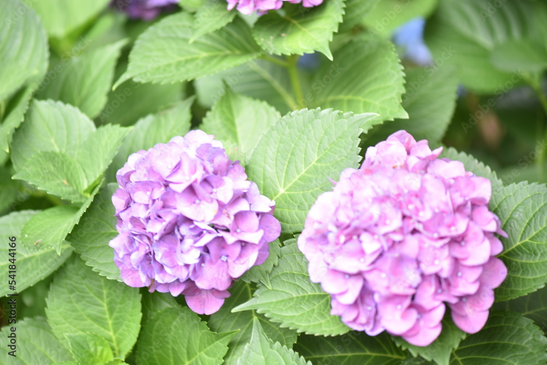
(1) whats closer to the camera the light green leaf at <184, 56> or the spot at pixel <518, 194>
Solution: spot at pixel <518, 194>
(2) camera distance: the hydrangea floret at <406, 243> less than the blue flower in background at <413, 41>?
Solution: yes
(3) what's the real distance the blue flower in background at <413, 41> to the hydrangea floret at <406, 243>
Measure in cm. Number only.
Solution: 56.5
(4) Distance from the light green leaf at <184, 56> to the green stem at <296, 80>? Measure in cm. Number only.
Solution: 11.6
